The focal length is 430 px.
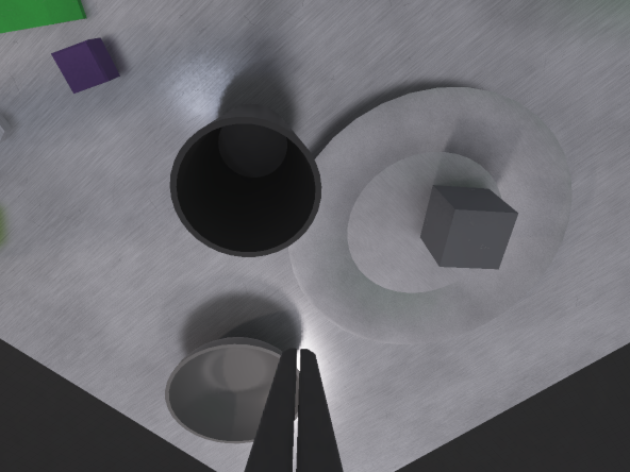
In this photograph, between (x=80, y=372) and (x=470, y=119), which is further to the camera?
(x=80, y=372)

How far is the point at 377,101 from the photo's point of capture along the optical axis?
0.274 metres

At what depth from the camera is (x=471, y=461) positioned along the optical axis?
6.672ft

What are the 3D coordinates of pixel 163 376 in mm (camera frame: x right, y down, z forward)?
(-130, 121, 366)

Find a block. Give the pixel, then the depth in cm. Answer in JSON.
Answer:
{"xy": [85, 65], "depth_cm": 22.9}

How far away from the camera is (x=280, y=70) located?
0.853ft

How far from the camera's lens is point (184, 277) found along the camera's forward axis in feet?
1.056

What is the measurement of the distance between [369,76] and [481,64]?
0.070 metres

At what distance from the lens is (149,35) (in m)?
0.245

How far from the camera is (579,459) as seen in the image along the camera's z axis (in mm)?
2101

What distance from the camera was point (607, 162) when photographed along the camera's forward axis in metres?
0.309

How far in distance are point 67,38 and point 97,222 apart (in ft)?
0.381

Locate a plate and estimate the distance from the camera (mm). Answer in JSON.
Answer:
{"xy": [388, 202], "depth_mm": 304}

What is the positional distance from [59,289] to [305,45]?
24.8cm

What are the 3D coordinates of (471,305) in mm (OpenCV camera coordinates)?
(125, 56, 345)

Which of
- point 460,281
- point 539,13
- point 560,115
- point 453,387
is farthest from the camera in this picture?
point 453,387

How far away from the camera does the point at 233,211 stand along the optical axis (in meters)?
0.247

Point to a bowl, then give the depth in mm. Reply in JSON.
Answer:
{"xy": [224, 388], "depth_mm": 373}

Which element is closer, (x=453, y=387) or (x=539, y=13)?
(x=539, y=13)

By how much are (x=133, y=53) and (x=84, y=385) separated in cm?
27.5

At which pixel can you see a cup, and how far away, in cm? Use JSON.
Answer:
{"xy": [246, 183], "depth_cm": 27.7}
